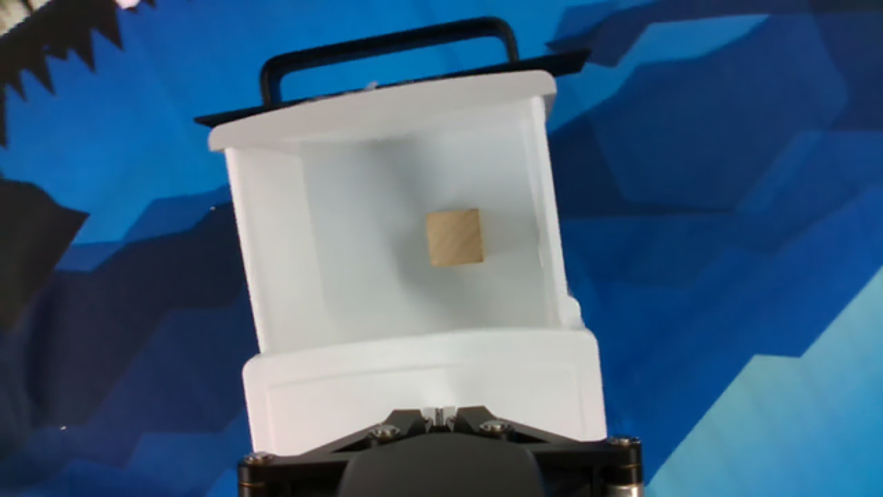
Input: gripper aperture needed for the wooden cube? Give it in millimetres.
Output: Approx. 30 mm.
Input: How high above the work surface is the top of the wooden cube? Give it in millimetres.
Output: Approx. 135 mm.
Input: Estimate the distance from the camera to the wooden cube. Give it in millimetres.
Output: Approx. 351 mm.
